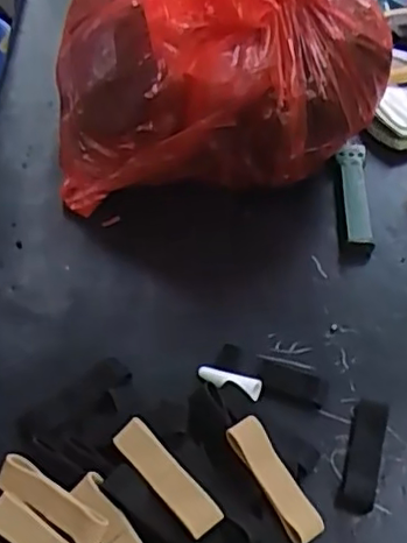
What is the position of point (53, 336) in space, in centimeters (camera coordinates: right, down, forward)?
(-8.6, 3.7, 40.3)

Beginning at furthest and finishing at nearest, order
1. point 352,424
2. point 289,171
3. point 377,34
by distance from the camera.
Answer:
point 289,171 → point 377,34 → point 352,424

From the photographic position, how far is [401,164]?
0.510m

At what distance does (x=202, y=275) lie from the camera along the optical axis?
1.455 feet

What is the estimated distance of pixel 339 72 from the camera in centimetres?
41.3

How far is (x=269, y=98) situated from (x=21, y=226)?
0.589 feet

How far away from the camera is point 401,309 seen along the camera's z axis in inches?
16.36

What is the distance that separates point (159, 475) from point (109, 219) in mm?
197

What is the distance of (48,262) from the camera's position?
437mm

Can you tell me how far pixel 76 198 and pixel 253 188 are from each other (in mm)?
120

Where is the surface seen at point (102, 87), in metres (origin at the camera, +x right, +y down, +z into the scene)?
(-0.060, -0.110, 0.419)

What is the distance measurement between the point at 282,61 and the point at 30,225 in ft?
0.627

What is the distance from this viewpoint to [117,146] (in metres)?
0.441

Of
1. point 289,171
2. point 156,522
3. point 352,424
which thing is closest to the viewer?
point 156,522

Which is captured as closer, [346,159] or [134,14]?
[134,14]

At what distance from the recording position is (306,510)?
0.314m

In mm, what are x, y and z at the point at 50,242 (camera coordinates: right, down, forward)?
(-97, -18, 449)

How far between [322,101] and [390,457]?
0.684 feet

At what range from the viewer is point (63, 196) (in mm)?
463

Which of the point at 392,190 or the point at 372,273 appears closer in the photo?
the point at 372,273

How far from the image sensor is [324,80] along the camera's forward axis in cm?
40.9

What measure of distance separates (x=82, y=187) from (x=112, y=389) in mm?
156

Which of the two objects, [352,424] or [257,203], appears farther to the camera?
[257,203]
